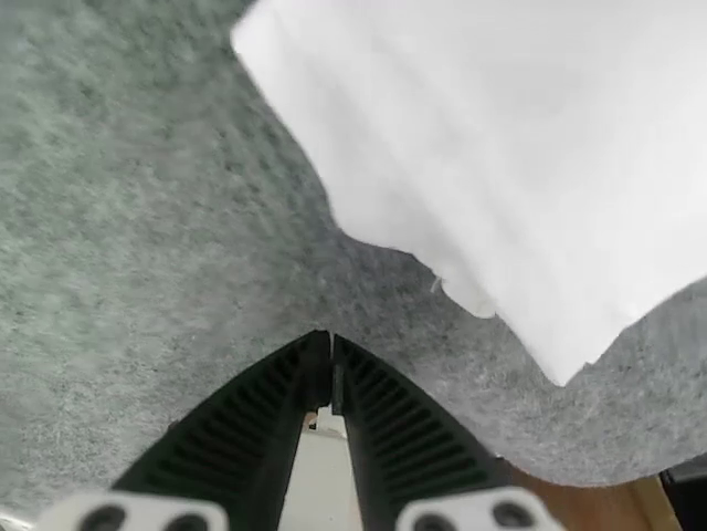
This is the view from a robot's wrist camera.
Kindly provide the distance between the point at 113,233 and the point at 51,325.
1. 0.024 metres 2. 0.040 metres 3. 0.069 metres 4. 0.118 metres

3

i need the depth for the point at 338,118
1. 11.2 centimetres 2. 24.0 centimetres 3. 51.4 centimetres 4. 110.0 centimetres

1

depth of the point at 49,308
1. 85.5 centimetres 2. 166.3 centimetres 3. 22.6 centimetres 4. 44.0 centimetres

3

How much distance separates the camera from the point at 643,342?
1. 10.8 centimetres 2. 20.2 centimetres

2

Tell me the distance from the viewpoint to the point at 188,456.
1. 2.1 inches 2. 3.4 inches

2

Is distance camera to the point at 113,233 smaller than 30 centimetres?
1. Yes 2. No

1

